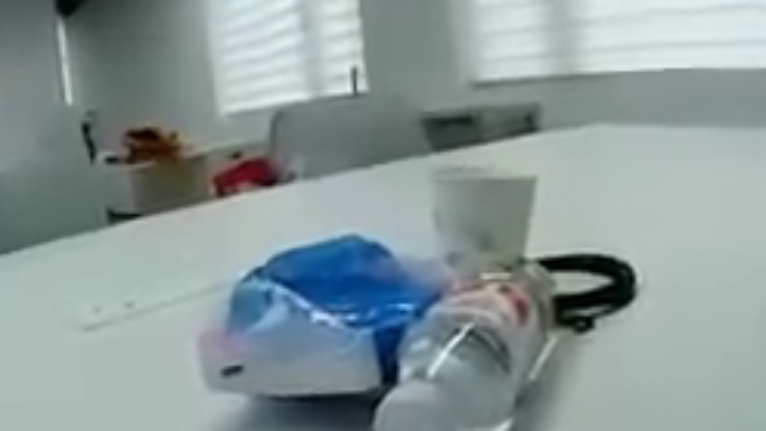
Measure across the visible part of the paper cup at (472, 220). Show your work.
Actual size ≈ 6.0 cm
Endpoints: (435, 220), (528, 220)
Apparent size = 528 - 435 = 93 px
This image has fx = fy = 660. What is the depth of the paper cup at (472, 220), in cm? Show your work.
Distance from the camera = focal length · actual size / apparent size = 660 · 6.0 / 93 = 42.6 cm
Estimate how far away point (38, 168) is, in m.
1.119
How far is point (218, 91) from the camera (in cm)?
464.0
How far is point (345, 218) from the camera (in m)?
0.889
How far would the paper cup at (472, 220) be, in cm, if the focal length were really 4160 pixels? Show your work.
Distance from the camera = focal length · actual size / apparent size = 4160 · 6.0 / 93 = 268.4 cm
